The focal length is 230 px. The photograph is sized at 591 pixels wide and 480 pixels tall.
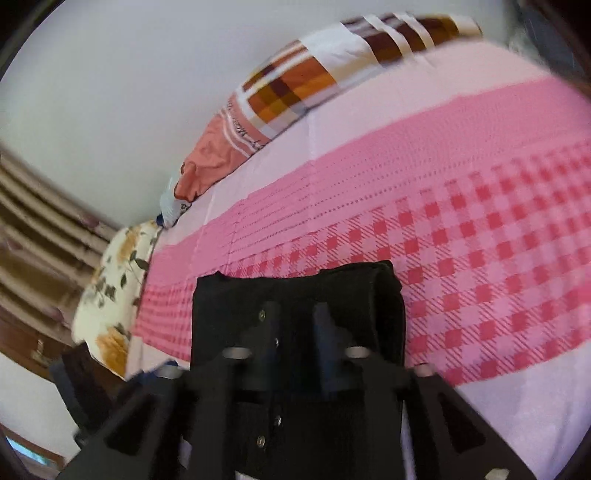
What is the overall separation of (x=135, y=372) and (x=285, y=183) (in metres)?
0.628

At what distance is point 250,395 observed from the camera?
6.5 centimetres

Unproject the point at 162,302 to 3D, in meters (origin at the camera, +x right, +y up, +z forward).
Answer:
(-0.328, -0.132, 0.483)

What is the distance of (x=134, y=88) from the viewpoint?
408 millimetres

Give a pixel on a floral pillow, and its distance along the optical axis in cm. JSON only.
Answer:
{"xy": [111, 292], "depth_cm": 61.6}

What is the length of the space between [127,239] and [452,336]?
1.010 m

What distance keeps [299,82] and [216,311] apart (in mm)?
408

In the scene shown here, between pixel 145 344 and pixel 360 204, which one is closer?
pixel 360 204

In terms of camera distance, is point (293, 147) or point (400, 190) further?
point (293, 147)

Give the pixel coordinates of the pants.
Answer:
(362, 292)

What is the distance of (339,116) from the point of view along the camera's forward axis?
32.3 cm

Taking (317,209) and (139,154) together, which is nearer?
(317,209)

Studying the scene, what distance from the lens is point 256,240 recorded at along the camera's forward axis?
1.021 ft

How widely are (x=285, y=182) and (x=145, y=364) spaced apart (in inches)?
20.79

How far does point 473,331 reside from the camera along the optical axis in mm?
107

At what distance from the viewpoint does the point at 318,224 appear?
0.799 ft

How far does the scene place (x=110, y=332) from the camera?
54.8 cm

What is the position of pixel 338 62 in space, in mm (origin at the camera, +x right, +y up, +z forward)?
(80, 342, 305)

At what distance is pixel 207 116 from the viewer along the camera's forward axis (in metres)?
0.539
